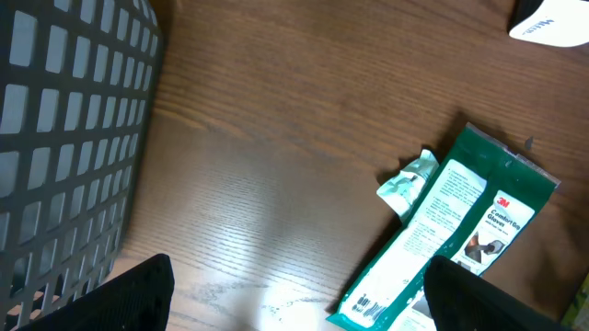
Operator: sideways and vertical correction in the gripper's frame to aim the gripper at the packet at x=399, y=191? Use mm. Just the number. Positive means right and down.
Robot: 125, 113
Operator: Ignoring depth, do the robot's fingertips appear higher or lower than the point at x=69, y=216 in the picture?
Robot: lower
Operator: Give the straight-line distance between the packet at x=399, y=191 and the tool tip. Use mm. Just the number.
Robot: 290
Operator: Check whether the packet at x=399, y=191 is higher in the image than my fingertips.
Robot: yes
